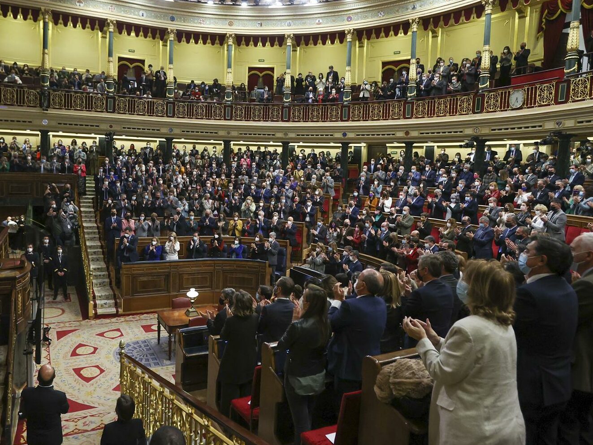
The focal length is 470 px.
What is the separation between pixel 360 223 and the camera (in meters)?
12.1

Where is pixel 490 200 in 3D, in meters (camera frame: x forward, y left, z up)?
(10.31, -4.15, 0.48)

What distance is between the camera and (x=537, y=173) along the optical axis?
12068 mm

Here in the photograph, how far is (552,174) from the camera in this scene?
37.9 ft

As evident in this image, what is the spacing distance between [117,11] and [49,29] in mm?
3099

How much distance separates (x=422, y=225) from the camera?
11.2 meters

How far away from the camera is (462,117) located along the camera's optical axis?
16.5 meters

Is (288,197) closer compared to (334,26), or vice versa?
(288,197)

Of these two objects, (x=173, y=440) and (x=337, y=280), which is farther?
(x=337, y=280)

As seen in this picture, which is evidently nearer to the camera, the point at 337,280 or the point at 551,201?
the point at 337,280

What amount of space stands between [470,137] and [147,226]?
11.1m

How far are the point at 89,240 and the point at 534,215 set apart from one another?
11.7 meters

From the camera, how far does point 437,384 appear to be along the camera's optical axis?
2297mm

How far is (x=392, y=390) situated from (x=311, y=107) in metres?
19.3

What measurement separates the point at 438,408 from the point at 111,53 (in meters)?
22.5

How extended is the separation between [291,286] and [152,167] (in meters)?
13.1

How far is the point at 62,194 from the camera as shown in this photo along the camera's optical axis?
1424cm

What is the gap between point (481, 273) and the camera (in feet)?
7.24

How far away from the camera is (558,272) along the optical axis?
2633mm

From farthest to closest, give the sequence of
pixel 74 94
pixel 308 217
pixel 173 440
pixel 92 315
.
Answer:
pixel 74 94 → pixel 308 217 → pixel 92 315 → pixel 173 440

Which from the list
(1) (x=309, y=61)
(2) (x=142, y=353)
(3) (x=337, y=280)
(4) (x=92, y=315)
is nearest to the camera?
(3) (x=337, y=280)

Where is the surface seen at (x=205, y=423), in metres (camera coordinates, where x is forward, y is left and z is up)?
(3.25, 0.63, -1.39)

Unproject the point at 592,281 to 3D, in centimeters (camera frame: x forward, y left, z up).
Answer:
(275, -167, -33)
